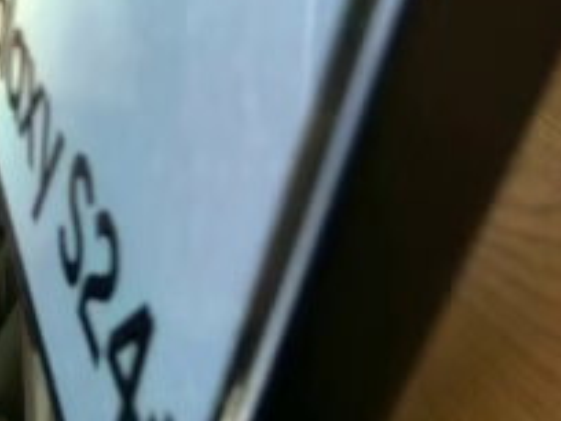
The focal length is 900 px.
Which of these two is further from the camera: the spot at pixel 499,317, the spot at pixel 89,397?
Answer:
Probably the spot at pixel 499,317.
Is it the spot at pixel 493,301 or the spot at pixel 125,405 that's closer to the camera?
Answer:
The closer one is the spot at pixel 125,405.
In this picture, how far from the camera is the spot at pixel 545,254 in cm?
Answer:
Somewhere near 40.1cm.
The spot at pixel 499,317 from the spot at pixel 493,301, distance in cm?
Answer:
The distance is about 0.8cm.
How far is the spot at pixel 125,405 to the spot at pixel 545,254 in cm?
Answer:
Around 35.9cm.
